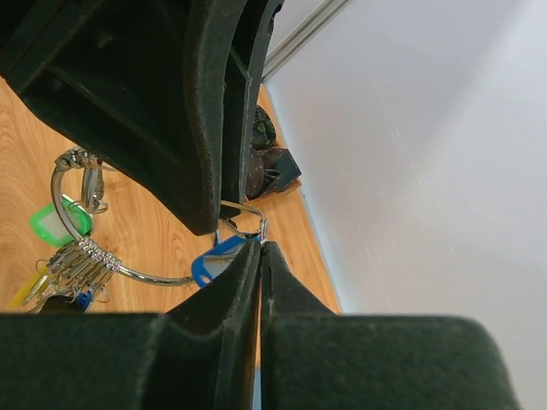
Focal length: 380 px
Of the spot at pixel (495,227) and the spot at pixel (389,27), which is a longer way from the camera?
[A] the spot at pixel (389,27)
[B] the spot at pixel (495,227)
A

Need depth of the spot at pixel (283,193) from the camera.
[A] 44.8 cm
[B] 27.1 cm
[C] 74.2 cm
[D] 122.8 cm
C

Which is nearer to the camera, would you say: the spot at pixel (148,207) or the spot at pixel (334,131)?
[A] the spot at pixel (148,207)
[B] the spot at pixel (334,131)
A

Depth of the spot at pixel (329,240) from the viewer?
[A] 146.9 cm
[B] 493.1 cm
[C] 269.1 cm
[D] 80.2 cm
D

So how far is the spot at pixel (148,207) from the spot at pixel (329,240)?
[A] 22.3 cm
[B] 40.3 cm
[C] 72.6 cm
[D] 12.4 cm
B

